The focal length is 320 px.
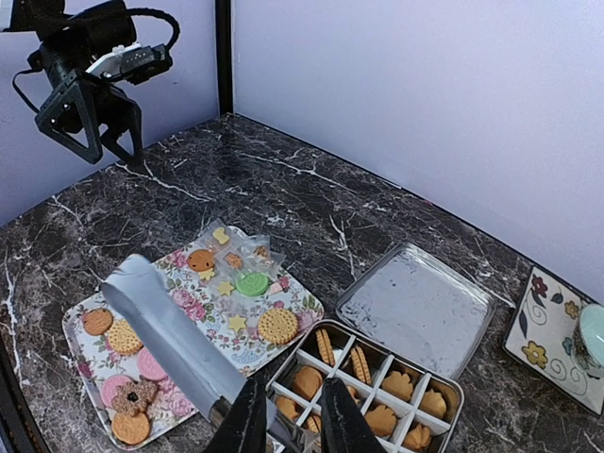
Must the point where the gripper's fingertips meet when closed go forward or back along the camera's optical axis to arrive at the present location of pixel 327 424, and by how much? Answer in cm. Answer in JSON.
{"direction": "back", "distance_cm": 2.6}

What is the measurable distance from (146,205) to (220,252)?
20.0 centimetres

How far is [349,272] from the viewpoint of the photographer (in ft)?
1.498

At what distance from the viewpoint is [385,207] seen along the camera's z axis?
57.3 centimetres

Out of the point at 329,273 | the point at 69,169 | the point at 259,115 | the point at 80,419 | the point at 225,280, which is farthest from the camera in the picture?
the point at 259,115

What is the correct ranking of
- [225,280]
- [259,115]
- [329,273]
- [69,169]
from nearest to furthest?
[225,280] < [329,273] < [69,169] < [259,115]

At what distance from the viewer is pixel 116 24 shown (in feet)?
0.997

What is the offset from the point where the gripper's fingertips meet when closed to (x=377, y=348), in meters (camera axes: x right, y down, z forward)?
(0.090, 0.077, 0.226)

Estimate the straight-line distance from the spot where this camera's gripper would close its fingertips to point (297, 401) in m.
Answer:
0.214

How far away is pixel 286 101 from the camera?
2.434 ft

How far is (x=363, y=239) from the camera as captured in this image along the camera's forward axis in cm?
50.9

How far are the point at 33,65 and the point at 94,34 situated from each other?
0.299 ft

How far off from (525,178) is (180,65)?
79.3cm

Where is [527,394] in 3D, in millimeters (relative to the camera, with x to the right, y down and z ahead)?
(307, 220, 307)

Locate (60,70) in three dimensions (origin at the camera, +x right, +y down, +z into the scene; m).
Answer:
(-0.264, -0.179, 0.272)

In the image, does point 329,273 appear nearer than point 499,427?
No

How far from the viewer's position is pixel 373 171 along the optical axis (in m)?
0.682

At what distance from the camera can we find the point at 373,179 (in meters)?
0.635

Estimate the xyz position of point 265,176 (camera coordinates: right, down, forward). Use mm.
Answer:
(-53, -100, 622)

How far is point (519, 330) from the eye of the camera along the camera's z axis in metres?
0.366

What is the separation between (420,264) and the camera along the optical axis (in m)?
0.472

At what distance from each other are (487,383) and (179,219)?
1.707 feet

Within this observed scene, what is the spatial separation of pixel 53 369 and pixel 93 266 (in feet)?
0.573

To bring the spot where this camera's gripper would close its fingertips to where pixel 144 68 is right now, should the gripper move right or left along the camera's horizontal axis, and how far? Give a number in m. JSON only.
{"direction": "left", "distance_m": 0.156}

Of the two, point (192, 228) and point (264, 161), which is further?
point (264, 161)

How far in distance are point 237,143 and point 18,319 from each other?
56.5 cm

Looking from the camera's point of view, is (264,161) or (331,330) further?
(264,161)
